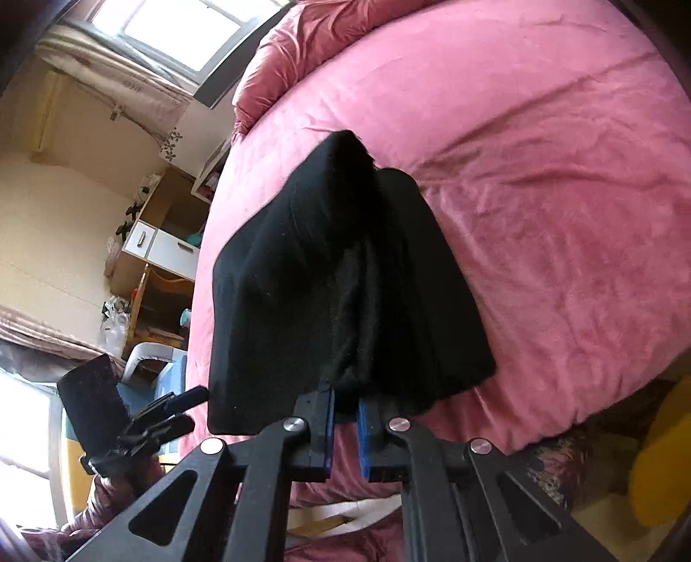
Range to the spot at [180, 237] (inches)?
approximately 69.2 in
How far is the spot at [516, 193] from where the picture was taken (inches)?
approximately 7.0 in
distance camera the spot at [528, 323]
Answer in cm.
approximately 15.1 cm
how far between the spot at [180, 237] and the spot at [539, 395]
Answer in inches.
approximately 88.4 in
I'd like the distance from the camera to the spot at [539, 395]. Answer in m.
approximately 0.132 m
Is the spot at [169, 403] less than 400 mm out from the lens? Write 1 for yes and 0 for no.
1
